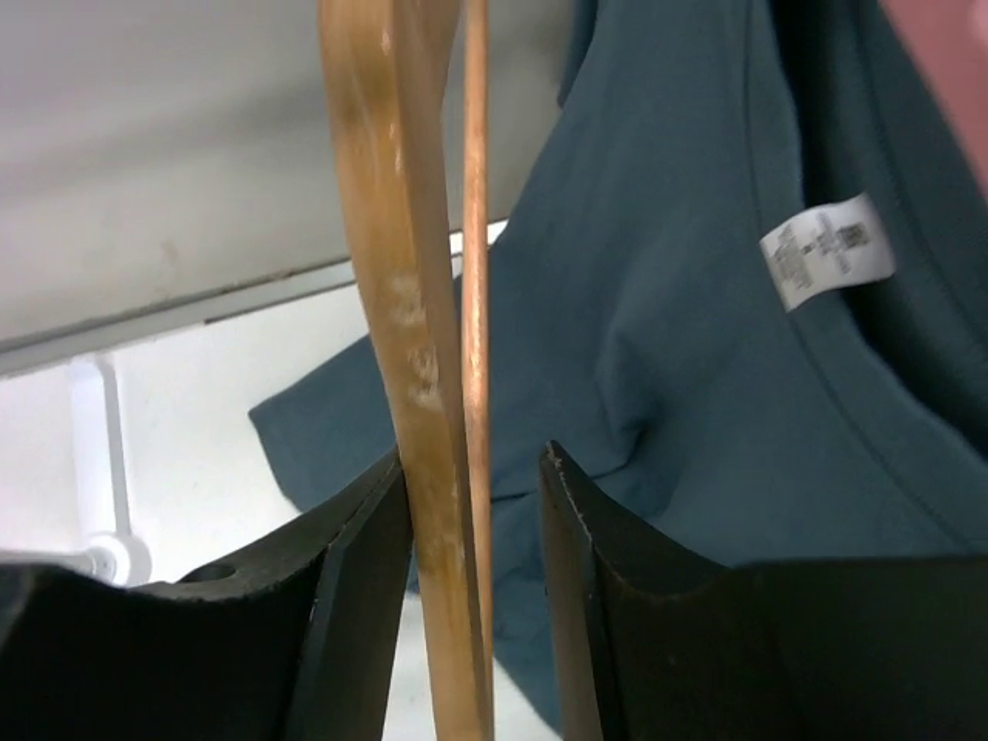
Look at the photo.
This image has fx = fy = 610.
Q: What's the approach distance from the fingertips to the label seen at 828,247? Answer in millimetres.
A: 59 mm more.
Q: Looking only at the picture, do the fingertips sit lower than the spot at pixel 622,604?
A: No.
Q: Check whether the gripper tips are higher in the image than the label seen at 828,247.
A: No.
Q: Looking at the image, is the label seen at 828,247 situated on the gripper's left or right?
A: Hmm, right.
